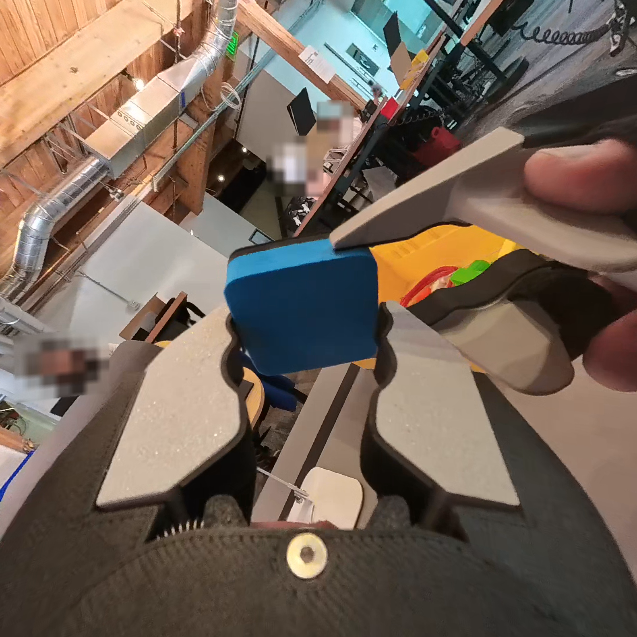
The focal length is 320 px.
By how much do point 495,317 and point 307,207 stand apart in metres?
2.596

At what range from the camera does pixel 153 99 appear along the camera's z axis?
338.1cm

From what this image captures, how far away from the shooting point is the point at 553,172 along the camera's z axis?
0.302 ft

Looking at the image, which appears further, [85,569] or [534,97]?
[534,97]

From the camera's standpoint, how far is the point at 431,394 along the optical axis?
3.25 inches

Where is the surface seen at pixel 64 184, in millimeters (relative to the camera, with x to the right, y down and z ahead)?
(-2260, -1181, 2883)

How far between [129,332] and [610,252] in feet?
6.730

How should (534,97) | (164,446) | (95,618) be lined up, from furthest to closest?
(534,97) → (164,446) → (95,618)

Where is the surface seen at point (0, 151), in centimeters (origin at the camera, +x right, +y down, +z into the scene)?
(-249.7, -129.8, 254.1)

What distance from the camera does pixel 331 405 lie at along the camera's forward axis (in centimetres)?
58.8

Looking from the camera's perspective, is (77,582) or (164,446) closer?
(77,582)

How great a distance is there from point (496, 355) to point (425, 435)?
0.237 feet

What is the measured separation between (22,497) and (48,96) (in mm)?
3677

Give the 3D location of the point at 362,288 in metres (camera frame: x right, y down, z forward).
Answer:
(0.015, -0.009, 0.109)

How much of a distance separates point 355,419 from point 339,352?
38.7 centimetres

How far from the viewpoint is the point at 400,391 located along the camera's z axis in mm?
83

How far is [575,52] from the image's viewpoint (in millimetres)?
2280

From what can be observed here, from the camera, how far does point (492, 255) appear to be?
16.43 inches

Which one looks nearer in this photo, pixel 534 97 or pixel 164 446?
pixel 164 446

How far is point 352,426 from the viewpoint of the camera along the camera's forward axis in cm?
48.0

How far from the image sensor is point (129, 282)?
4.421m

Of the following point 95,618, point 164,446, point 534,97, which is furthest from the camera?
point 534,97

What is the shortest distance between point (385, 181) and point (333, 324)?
374.2cm
